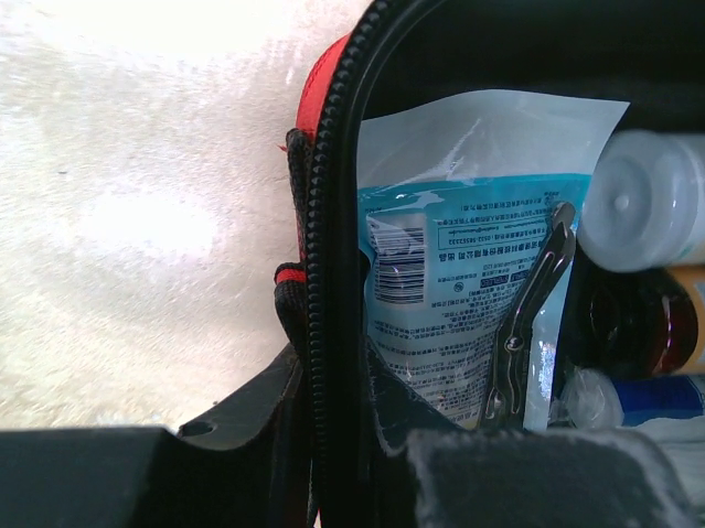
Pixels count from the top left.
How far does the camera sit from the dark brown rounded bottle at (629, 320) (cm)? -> 15.7
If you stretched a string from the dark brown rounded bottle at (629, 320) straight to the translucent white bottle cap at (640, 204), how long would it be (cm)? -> 4.4
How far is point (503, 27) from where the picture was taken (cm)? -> 13.1
